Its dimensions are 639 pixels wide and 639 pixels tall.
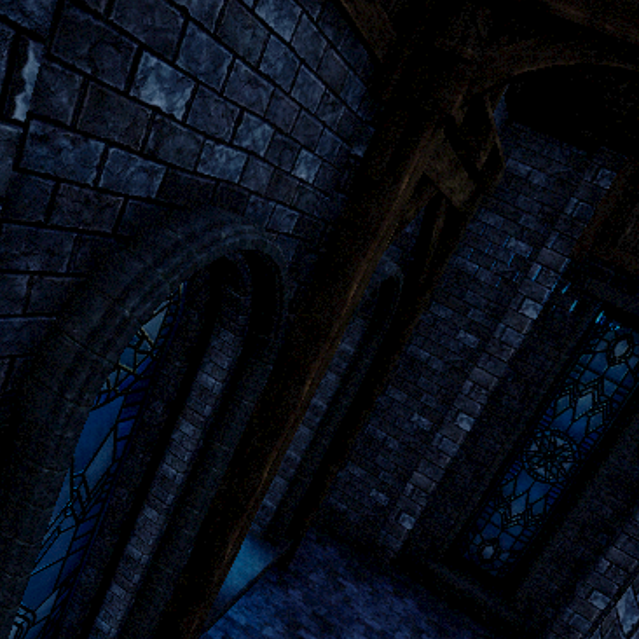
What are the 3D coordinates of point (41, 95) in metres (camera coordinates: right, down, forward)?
(-0.88, -0.70, 1.92)

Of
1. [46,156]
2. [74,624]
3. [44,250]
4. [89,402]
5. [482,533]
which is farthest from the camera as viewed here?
[482,533]

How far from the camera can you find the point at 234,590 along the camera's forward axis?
20.4 ft

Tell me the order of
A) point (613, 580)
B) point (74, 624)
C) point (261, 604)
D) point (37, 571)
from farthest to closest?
1. point (613, 580)
2. point (261, 604)
3. point (74, 624)
4. point (37, 571)

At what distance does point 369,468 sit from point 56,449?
7268 millimetres

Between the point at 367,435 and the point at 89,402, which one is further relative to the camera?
the point at 367,435

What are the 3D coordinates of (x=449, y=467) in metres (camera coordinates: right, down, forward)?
(2.13, 2.43, 8.79)

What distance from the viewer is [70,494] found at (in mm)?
3792

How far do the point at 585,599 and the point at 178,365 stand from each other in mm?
7360

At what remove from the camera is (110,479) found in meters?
4.16

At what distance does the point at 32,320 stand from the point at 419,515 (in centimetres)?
799

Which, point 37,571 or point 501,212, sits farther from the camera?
point 501,212

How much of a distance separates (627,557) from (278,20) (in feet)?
27.1

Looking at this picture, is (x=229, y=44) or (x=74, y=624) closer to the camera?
(x=229, y=44)

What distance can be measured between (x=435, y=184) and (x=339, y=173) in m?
1.35

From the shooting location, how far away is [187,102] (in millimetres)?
2506

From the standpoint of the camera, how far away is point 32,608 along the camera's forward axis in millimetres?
4020

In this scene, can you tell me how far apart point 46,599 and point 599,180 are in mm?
7973

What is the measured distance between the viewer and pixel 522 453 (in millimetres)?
8583

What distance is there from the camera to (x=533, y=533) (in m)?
8.54

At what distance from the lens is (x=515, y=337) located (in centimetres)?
813

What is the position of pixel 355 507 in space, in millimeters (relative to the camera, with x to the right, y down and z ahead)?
(622, 3235, 9186)

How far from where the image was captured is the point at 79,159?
2153 mm
